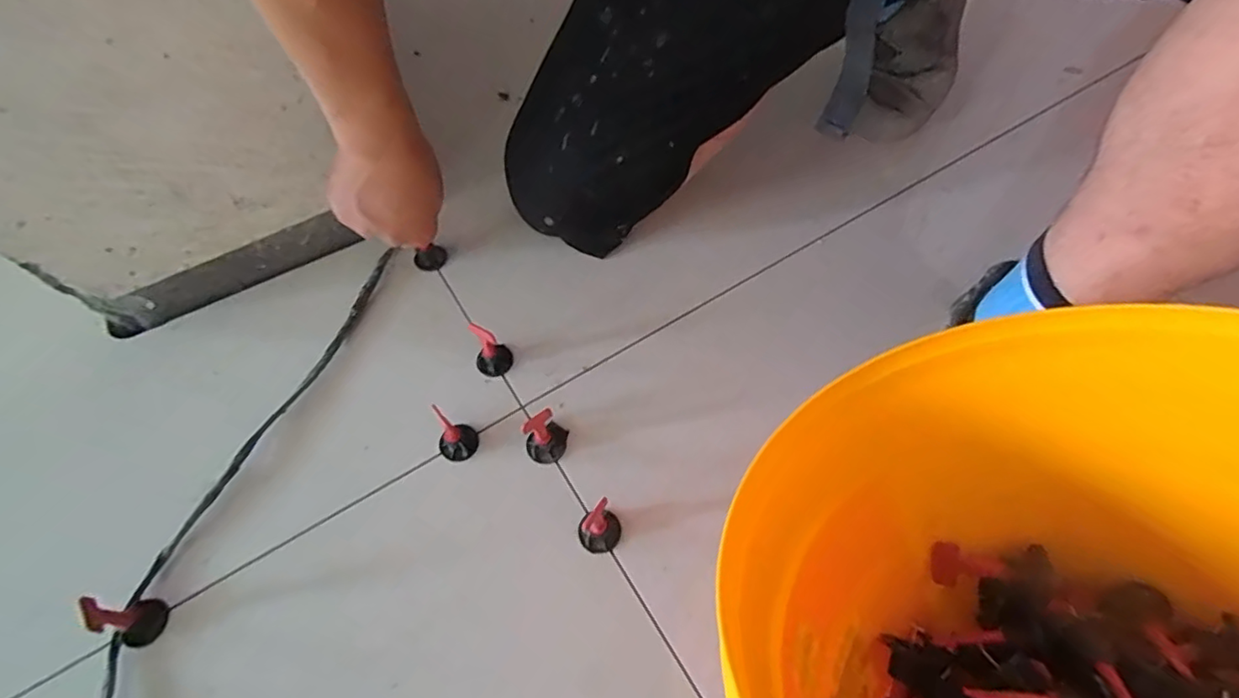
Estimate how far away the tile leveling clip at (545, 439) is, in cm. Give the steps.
Edges: (529, 418), (560, 458)
Physical size ≈ 3.8 cm
Apparent size = sqrt((560 - 529)^2 + (458 - 418)^2) = 51 px
Focal length ≈ 590 px
Distance from the camera = focal length * physical size / apparent size = 590 * 3.8 / 51 = 44.0 cm
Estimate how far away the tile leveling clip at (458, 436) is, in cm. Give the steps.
Edges: (431, 407), (479, 436)
Physical size ≈ 4.2 cm
Apparent size = sqrt((479 - 431)^2 + (436 - 407)^2) = 56 px
Distance from the camera = focal length * physical size / apparent size = 590 * 4.2 / 56 = 44.2 cm
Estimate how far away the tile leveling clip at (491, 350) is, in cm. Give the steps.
Edges: (468, 325), (512, 365)
Physical size ≈ 4.9 cm
Apparent size = sqrt((512 - 468)^2 + (365 - 325)^2) = 59 px
Distance from the camera = focal length * physical size / apparent size = 590 * 4.9 / 59 = 49.0 cm
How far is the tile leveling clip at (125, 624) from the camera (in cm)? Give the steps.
Edges: (78, 607), (170, 609)
Physical size ≈ 6.1 cm
Apparent size = sqrt((170 - 78)^2 + (609 - 607)^2) = 92 px
Distance from the camera = focal length * physical size / apparent size = 590 * 6.1 / 92 = 39.1 cm
